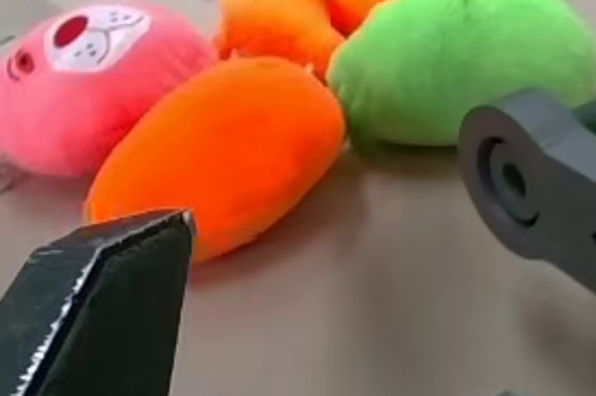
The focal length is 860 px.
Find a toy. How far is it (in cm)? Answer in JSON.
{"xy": [79, 81], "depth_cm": 32.6}
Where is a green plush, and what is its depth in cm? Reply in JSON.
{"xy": [440, 51], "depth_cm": 31.9}
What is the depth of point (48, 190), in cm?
34.5
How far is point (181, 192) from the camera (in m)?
0.274
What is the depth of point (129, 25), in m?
0.343
